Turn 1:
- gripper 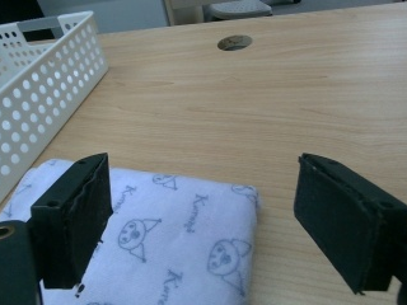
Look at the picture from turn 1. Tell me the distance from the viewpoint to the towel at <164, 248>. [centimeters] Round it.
16 centimeters
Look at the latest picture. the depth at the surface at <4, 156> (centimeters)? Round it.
24 centimeters
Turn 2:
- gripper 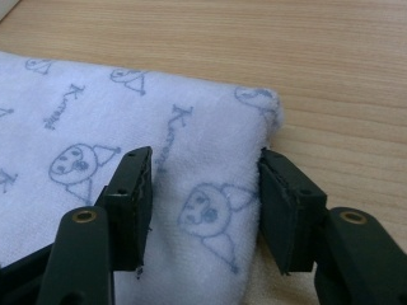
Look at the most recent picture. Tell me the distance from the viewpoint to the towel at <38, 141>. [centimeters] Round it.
10 centimeters
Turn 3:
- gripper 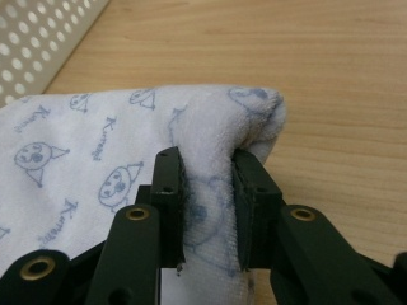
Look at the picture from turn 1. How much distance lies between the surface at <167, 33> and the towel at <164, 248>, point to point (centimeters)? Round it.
40 centimeters
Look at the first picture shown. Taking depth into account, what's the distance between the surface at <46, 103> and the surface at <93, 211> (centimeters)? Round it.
26 centimeters
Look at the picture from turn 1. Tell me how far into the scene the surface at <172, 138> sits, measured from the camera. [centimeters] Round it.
27 centimeters
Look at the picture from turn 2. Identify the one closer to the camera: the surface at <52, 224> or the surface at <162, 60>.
the surface at <52, 224>
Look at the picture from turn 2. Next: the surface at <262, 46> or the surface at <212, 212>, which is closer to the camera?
the surface at <212, 212>
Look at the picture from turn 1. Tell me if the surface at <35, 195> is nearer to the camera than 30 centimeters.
yes
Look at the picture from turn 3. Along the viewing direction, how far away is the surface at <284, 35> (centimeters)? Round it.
22 centimeters
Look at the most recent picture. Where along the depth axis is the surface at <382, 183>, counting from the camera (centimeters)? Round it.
14 centimeters
